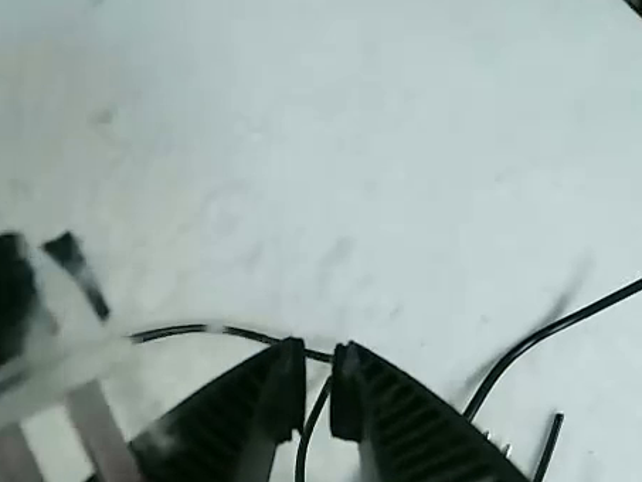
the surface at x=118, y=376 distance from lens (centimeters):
28.8
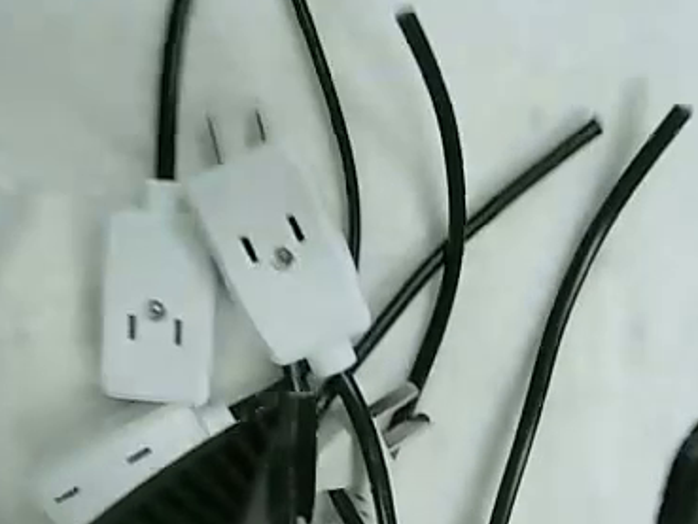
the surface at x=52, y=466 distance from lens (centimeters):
24.0
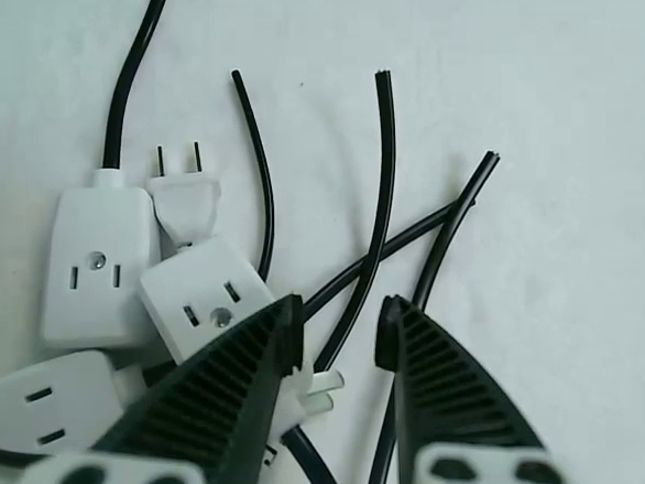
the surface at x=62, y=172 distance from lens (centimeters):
18.0
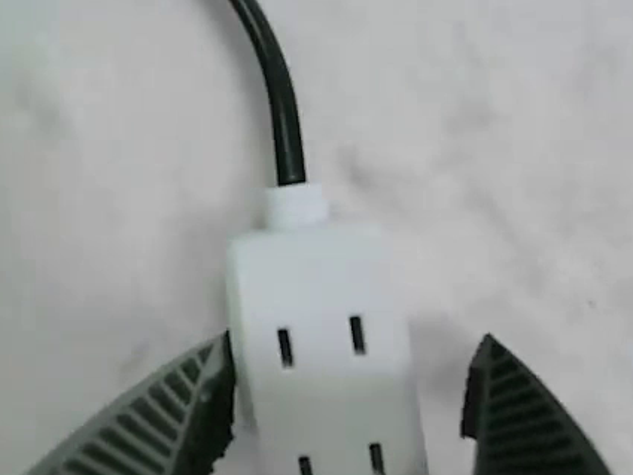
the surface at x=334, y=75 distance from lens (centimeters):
12.3
